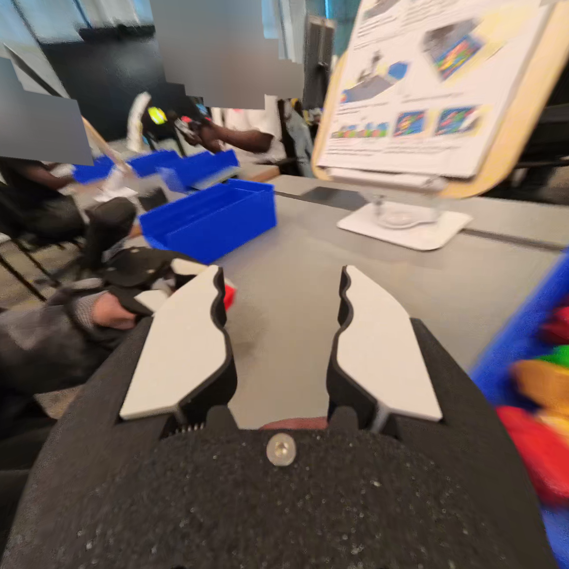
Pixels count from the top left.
What's the 3D distance the surface at [537, 256] to the surface at [195, 294]?
(a) 0.241 m
(b) 0.510 m
(c) 1.080 m

b

Between the surface at [60, 462] and the surface at [51, 73], what's the distance?
(a) 10.075 m
(b) 5.421 m

b

Compute the norm of the vector from the surface at [364, 88] to the surface at [13, 533].
(a) 0.579 m
(b) 2.296 m
(c) 4.573 m
(d) 1.152 m

a

